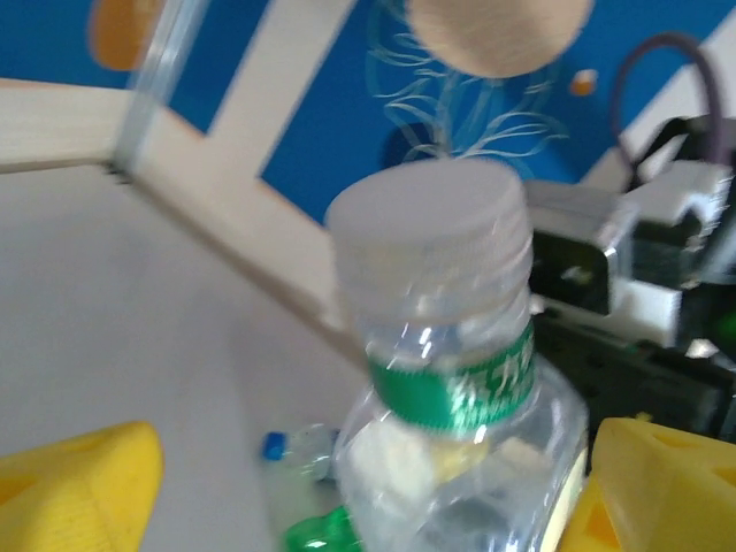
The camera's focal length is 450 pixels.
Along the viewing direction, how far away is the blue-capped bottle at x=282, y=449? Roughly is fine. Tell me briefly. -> Measured from the camera, the blue-capped bottle at x=282, y=449 is 0.50 m away.
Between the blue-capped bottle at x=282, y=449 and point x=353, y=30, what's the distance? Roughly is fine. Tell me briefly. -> A string stretched from the blue-capped bottle at x=282, y=449 to point x=353, y=30 would measure 0.58 m.
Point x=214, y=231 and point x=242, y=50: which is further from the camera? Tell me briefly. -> Of point x=214, y=231 and point x=242, y=50, the one sitting further away is point x=214, y=231.
